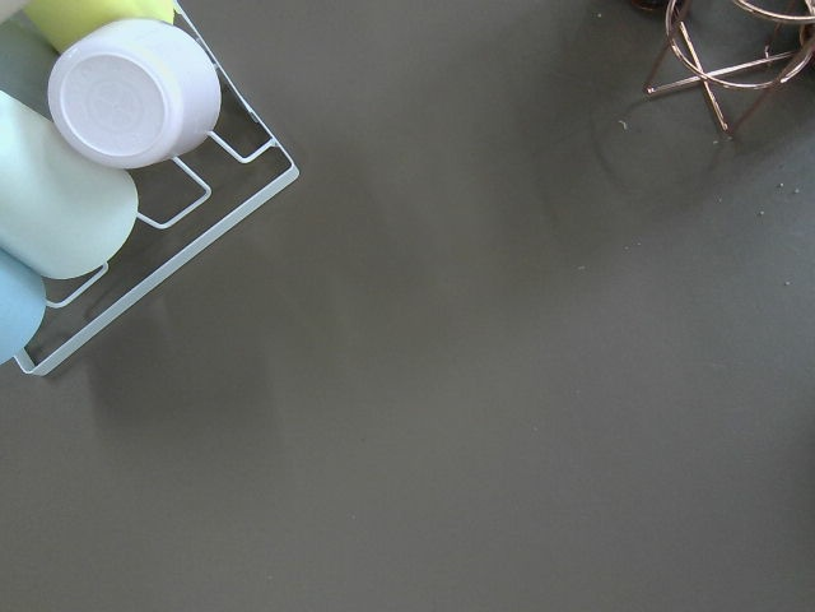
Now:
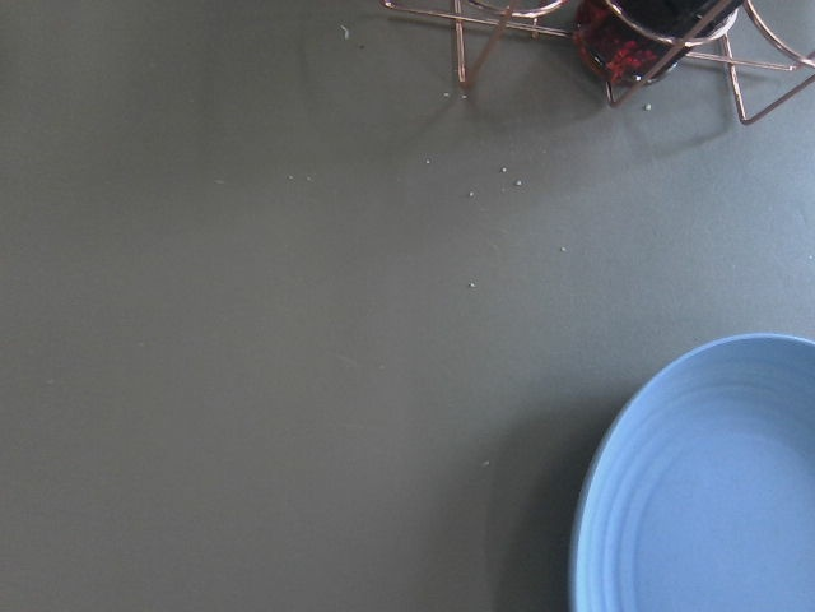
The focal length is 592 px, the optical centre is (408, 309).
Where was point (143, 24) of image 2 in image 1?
[492, 177]
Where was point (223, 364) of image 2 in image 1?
[632, 390]
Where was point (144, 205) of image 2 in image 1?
[542, 300]
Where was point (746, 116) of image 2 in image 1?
out of view
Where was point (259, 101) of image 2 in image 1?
[585, 201]
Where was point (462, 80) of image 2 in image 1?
[726, 128]
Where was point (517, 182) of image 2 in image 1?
[795, 191]
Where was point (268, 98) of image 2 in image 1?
[590, 197]
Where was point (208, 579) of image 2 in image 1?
[675, 530]
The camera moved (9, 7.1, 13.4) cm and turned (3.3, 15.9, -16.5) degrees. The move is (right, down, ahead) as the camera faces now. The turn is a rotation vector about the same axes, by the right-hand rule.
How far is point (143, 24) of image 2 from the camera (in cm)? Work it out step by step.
In image 1: (492, 177)
Lens distortion: small
With the camera's turn undone = (492, 177) rotated by (-3.3, -15.9, 16.5) degrees = (358, 218)
Shift in x = 358 − 143 = 215 px
Pixels from centre = 358 − 408 = -50 px
Depth = (focal length × move right − pixels from centre × move ahead) / shift = (592 × 9 − (-50) × 13.4) / 215 = (5328 − (-670)) / 215 = 5998 / 215 = 27.9 cm
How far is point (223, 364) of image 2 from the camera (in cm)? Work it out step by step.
In image 1: (632, 390)
Lens distortion: small
With the camera's turn undone = (632, 390) rotated by (-3.3, -15.9, 16.5) degrees = (427, 454)
Shift in x = 427 − 223 = 204 px
Pixels from centre = 427 − 408 = 19 px
Depth = (focal length × move right − pixels from centre × move ahead) / shift = (592 × 9 − 19 × 13.4) / 204 = (5328 − 254.6) / 204 = 5073.4 / 204 = 24.9 cm
